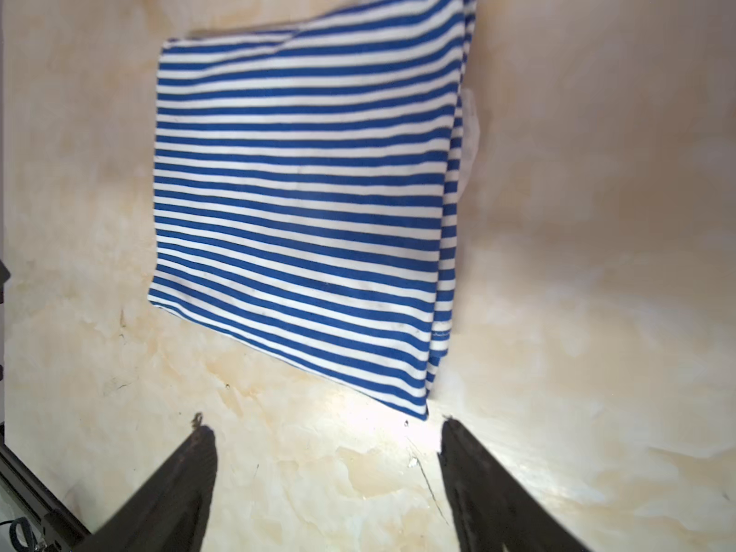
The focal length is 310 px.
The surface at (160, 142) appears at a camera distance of 216 mm.
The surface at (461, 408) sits 175 mm from the camera.
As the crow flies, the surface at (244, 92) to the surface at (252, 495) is 271 mm.
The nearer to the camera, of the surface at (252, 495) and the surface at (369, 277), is the surface at (369, 277).
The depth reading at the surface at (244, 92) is 186 mm.
